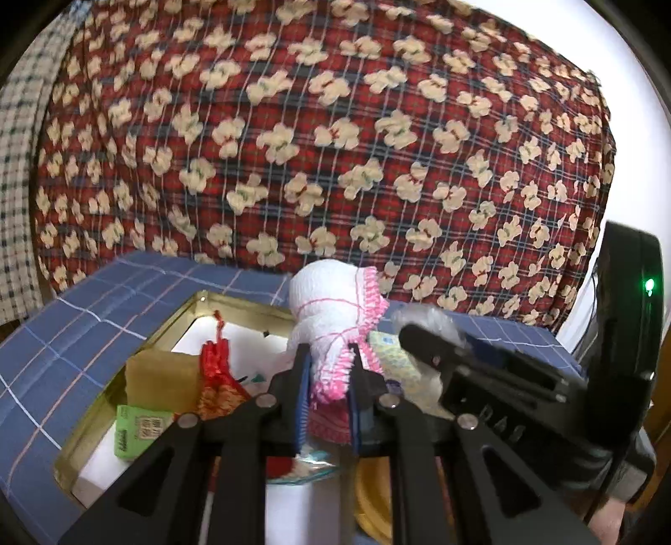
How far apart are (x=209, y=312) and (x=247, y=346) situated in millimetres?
73

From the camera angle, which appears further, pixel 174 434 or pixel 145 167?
pixel 145 167

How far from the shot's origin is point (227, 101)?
0.34 metres

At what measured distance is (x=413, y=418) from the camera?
6.6 cm

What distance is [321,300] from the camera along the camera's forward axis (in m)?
0.13

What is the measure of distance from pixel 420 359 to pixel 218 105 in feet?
1.61

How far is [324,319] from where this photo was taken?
12.2 cm

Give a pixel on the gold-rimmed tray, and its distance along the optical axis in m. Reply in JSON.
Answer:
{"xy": [176, 323], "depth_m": 0.251}

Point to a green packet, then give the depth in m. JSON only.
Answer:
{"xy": [139, 432], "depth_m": 0.125}

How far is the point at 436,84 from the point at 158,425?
62.2cm

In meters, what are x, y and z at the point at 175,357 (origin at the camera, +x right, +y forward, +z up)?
(-0.124, 0.176, -0.058)

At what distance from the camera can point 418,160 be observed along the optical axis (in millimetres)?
402

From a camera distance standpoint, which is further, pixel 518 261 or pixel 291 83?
pixel 518 261

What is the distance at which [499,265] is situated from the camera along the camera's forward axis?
515 millimetres

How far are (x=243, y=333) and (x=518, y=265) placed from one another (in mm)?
626

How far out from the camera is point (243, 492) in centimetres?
4.1

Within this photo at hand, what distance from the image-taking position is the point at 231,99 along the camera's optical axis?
0.34m

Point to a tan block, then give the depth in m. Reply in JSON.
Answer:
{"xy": [162, 377], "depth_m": 0.154}

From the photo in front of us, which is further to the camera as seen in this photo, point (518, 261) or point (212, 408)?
point (518, 261)

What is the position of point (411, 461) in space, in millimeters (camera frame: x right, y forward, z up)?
(20, 50, -43)
